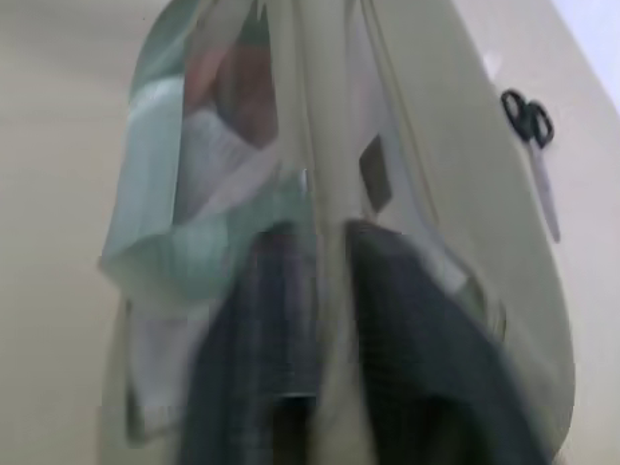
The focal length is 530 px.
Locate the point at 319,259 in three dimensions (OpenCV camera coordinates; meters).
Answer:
(0.001, 0.004, 0.091)

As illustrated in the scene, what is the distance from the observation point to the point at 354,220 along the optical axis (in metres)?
0.09

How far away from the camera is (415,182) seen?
0.420ft

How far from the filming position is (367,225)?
0.09m

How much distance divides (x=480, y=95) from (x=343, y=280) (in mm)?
94

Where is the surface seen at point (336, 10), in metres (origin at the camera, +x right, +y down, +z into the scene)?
(0.006, -0.053, 0.124)

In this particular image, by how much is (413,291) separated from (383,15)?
0.09 meters

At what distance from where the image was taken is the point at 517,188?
14.4 cm

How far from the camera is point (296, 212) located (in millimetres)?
99

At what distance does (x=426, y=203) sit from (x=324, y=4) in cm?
5.2

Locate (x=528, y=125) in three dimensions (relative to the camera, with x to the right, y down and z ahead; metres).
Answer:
(0.214, -0.106, 0.536)

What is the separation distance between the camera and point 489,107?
0.15m

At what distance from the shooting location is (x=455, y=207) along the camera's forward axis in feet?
0.43

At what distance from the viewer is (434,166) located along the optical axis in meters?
0.13

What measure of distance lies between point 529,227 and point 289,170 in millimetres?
72

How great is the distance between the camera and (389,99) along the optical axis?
0.13 meters

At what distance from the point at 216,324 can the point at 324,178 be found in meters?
0.04

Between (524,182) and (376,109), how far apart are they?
0.05 meters
